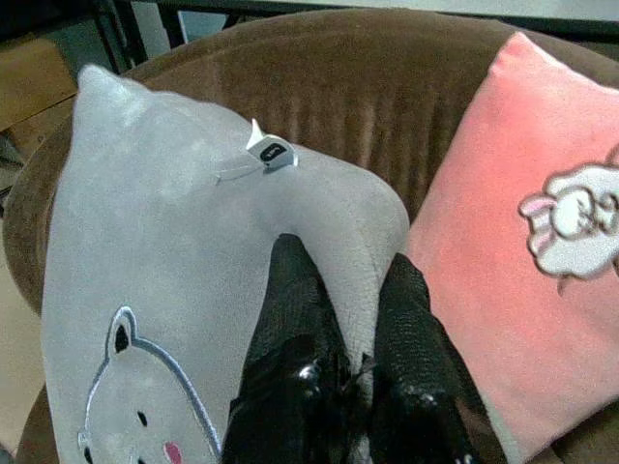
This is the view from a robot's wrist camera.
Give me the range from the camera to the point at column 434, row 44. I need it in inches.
Around 20.0 in.
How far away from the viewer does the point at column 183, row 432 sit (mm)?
Around 122 mm.
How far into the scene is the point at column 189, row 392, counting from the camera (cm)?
Around 12.1 cm.
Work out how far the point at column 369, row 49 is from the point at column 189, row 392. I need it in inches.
Around 20.2 in.
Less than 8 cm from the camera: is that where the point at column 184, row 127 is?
No.
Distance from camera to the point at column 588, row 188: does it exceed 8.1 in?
Yes.
